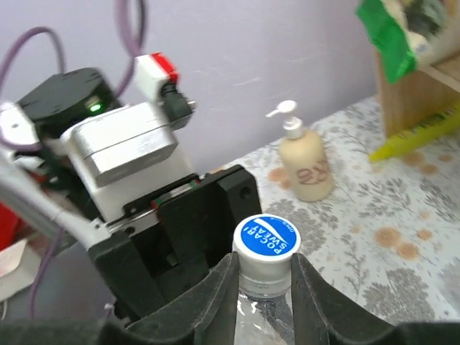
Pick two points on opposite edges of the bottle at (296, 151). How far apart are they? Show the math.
Physical span ~ 7.5 cm
Opposite edges: (280, 157), (323, 143)
Span in the image = sqrt((323 - 280)**2 + (157 - 143)**2) = 45 px
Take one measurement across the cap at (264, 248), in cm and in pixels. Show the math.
Physical span ~ 3.6 cm
Opposite edges: (254, 293), (272, 215)
Span in the image = sqrt((272 - 254)**2 + (293 - 215)**2) = 80 px
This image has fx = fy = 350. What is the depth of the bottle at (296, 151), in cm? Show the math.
Depth = focal length * physical span / span in the image = 350 * 7.5 / 45 = 58.3 cm
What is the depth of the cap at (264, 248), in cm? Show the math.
Depth = focal length * physical span / span in the image = 350 * 3.6 / 80 = 15.8 cm
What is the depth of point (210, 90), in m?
0.74
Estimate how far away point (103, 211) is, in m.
0.19
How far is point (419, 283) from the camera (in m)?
0.48
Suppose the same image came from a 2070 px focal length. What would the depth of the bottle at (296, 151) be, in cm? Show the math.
Depth = focal length * physical span / span in the image = 2070 * 7.5 / 45 = 345.0 cm
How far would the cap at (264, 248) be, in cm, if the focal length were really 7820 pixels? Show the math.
Depth = focal length * physical span / span in the image = 7820 * 3.6 / 80 = 351.9 cm
